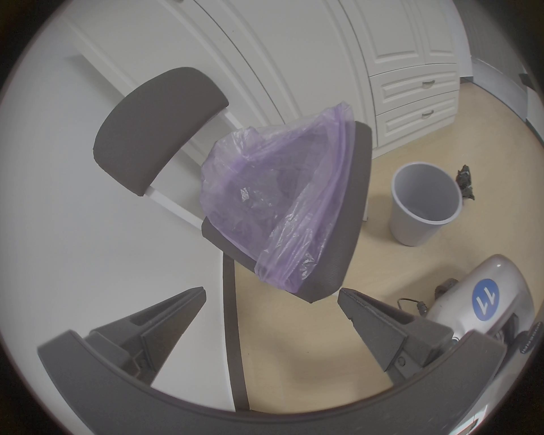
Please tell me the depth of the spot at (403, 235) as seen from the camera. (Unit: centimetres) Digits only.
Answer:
40.3
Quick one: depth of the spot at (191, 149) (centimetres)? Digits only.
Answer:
52.3
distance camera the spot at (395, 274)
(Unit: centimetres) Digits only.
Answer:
41.8
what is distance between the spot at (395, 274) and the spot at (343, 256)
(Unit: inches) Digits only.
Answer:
18.4
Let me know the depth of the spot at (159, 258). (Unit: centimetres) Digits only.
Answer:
46.4
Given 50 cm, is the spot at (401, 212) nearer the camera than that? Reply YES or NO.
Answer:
YES
